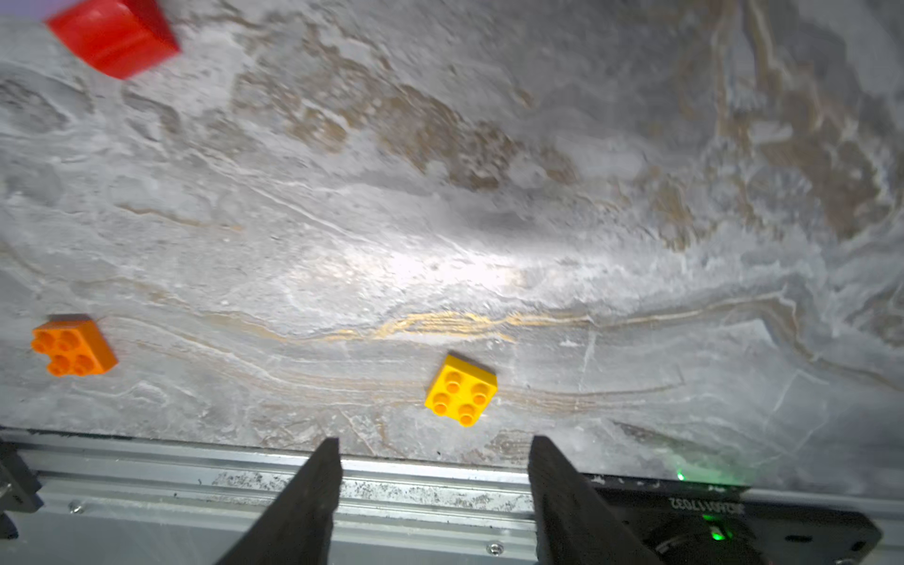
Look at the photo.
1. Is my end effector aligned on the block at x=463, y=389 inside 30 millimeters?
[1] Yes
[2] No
2
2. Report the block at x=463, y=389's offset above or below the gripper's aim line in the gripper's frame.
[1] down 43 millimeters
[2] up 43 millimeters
1
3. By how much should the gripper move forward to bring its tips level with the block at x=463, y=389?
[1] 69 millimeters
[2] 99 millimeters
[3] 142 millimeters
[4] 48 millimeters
1
